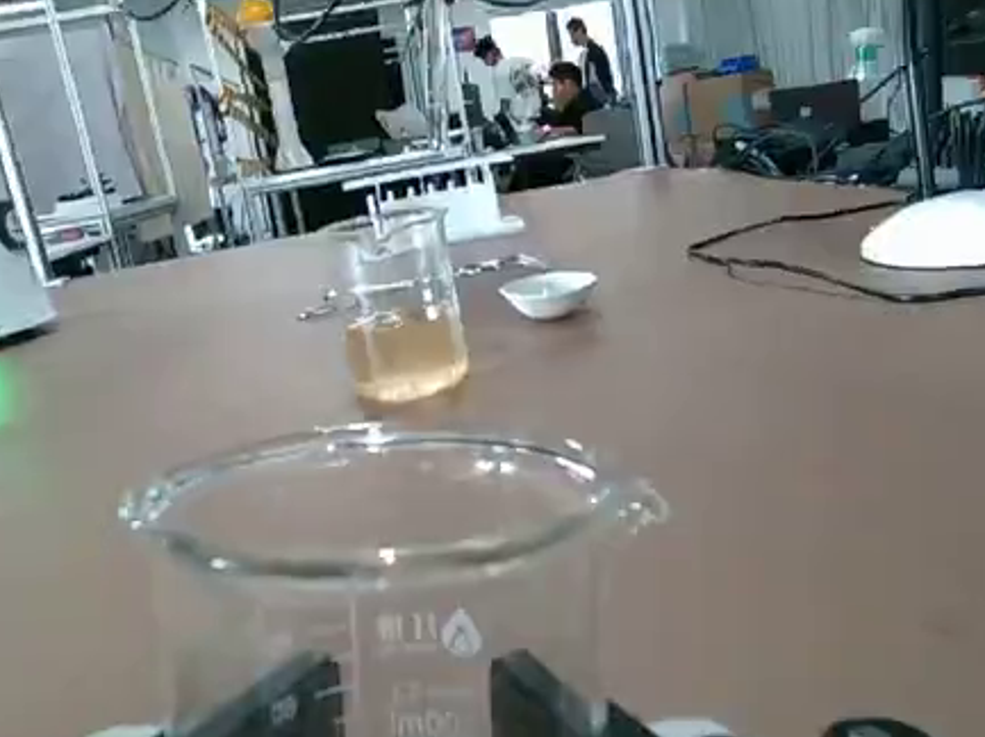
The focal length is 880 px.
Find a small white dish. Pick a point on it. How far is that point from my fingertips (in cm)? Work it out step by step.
Where the fingertips would meet: pixel (428, 651), depth ≈ 15.6 cm
Small white dish: pixel (551, 294), depth ≈ 63.2 cm
Forward = object depth - fingertip depth = 63.2 - 15.6 = 47.6 cm
Right of the fingertips ≈ 6.2 cm
Down from the fingertips ≈ -8.9 cm
Distance = sqrt(forward^2 + right^2 + down^2) = sqrt(47.6^2 + 6.2^2 + (-8.9)^2) = 48.8 cm
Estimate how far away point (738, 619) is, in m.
0.246
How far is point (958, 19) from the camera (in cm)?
125.7
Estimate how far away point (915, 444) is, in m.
0.335
